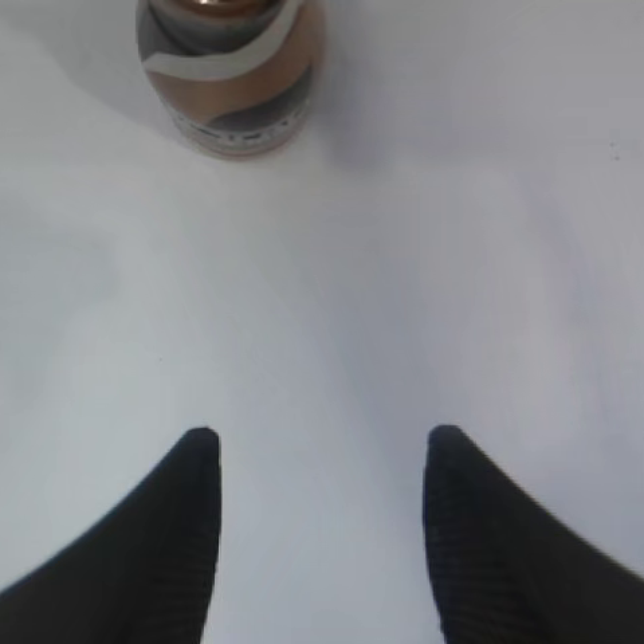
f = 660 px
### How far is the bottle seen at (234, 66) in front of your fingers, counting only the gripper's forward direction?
3.4 inches

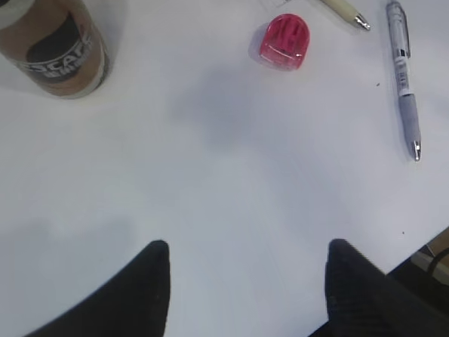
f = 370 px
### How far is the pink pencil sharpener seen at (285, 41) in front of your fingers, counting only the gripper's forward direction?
8.4 inches

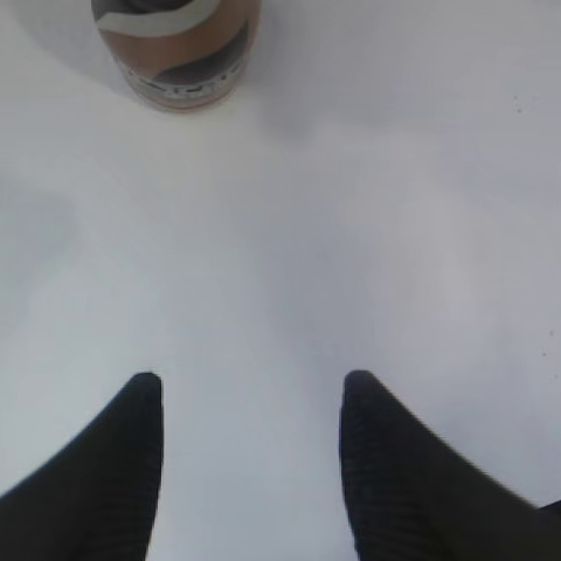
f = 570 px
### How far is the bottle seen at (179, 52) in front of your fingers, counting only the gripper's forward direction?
3.8 inches

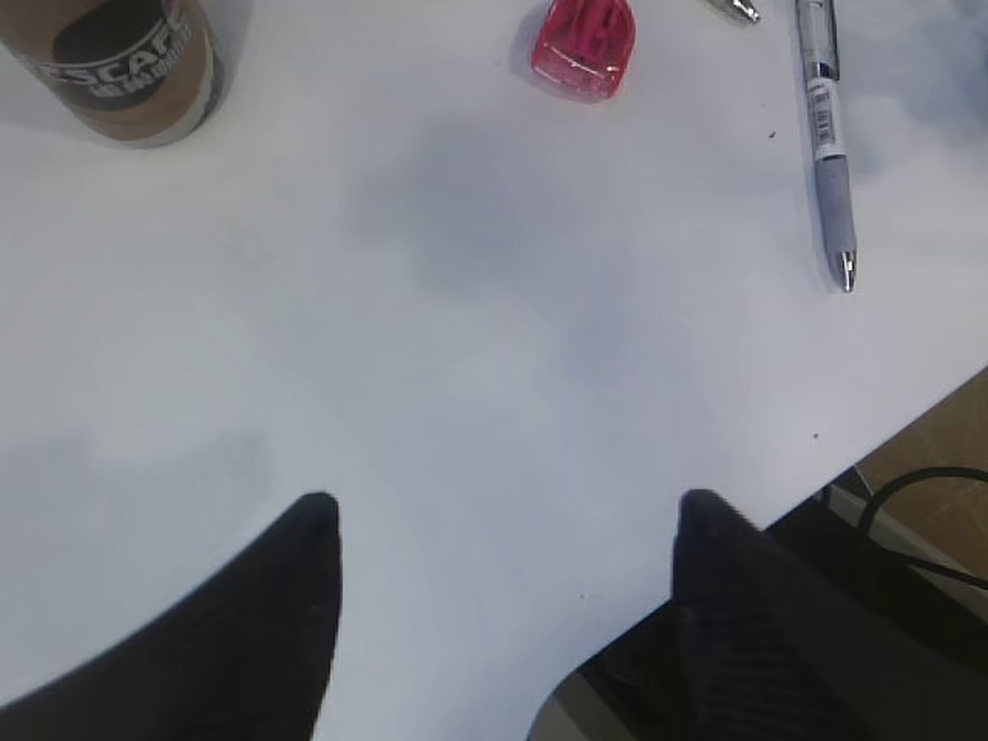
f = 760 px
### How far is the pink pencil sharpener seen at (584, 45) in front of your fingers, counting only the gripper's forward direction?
8.6 inches

